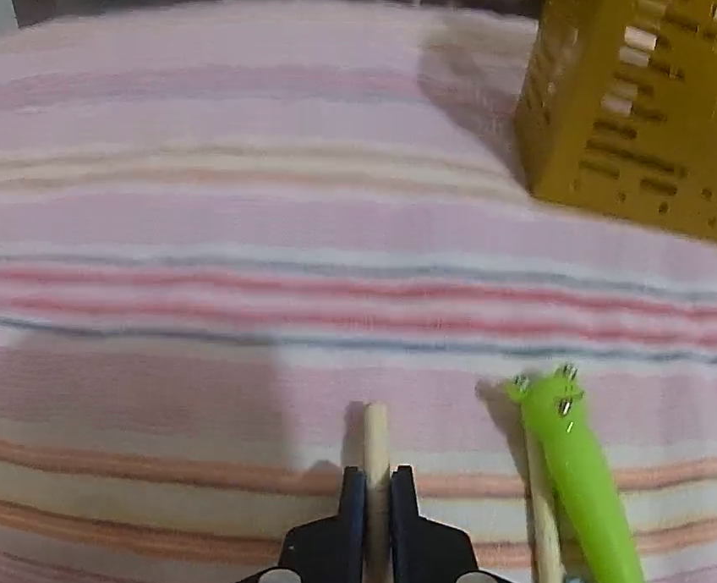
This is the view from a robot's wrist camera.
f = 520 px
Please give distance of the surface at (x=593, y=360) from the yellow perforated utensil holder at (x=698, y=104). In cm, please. ~11.4 cm.
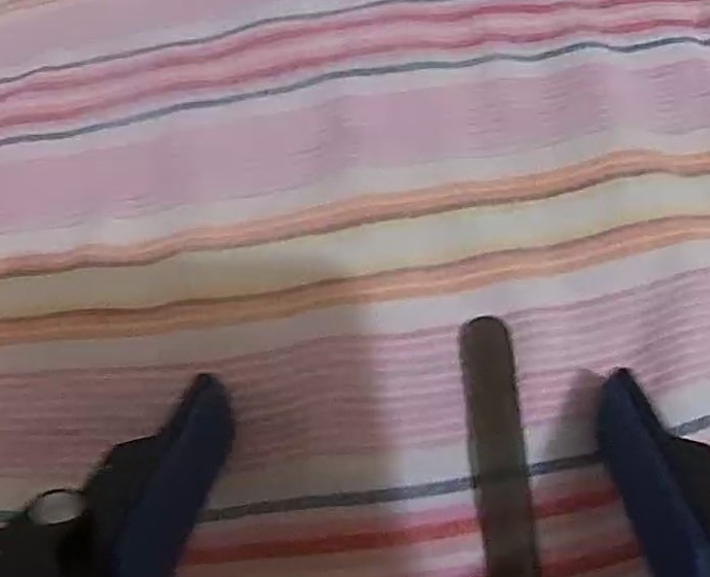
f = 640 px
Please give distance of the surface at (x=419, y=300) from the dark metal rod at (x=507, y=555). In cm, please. ~5.6 cm.
